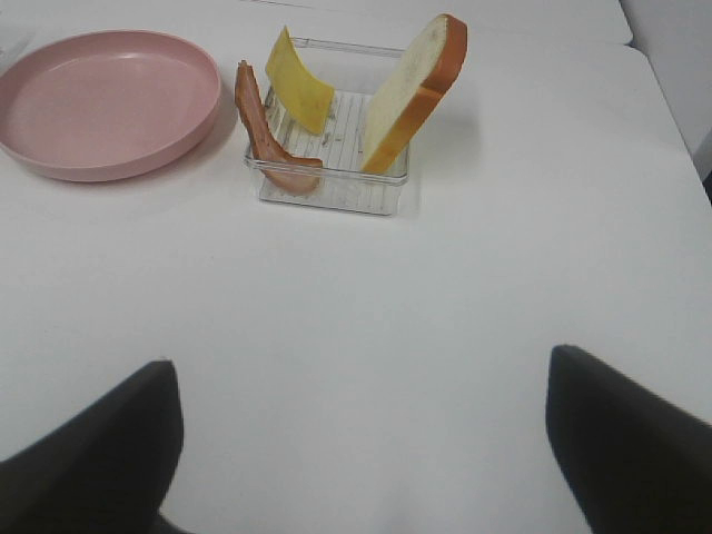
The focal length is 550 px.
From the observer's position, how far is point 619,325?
1.374ft

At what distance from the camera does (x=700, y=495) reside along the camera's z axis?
7.2 cm

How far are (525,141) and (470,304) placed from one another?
209mm

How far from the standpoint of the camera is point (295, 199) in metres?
0.474

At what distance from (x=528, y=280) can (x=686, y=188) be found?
20.3cm

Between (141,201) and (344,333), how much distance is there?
0.690 feet

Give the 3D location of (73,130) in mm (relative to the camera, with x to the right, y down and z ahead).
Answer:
(-257, -105, 512)

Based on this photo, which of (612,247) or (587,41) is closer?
(612,247)

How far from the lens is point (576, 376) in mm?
105

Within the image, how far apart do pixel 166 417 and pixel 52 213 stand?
40.9 centimetres

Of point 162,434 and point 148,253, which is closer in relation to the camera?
point 162,434

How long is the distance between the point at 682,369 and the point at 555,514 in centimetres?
15.0

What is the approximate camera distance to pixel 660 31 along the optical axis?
0.633 m

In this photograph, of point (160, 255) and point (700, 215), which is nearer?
point (160, 255)

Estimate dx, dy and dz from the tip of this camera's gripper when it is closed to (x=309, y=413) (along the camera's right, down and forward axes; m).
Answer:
(-0.030, 0.078, 0.241)

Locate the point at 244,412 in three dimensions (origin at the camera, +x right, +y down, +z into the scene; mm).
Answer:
(-72, 107, 360)

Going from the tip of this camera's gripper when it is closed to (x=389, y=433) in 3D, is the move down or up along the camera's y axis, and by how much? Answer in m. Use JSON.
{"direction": "down", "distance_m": 0.089}

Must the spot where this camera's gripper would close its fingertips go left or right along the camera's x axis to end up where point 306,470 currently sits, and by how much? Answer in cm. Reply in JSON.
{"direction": "left", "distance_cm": 3.0}

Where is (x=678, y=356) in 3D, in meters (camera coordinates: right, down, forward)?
(0.232, 0.080, 0.405)

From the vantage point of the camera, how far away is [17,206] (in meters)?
0.459

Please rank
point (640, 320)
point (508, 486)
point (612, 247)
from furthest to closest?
point (612, 247) > point (640, 320) > point (508, 486)

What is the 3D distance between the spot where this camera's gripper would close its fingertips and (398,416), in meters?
0.258

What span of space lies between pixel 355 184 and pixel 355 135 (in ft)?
0.350

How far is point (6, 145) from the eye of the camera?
1.518 feet

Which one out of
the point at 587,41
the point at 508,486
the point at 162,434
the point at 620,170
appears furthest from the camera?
the point at 587,41

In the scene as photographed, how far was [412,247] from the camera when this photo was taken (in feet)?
1.494

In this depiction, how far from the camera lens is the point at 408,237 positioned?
0.462m
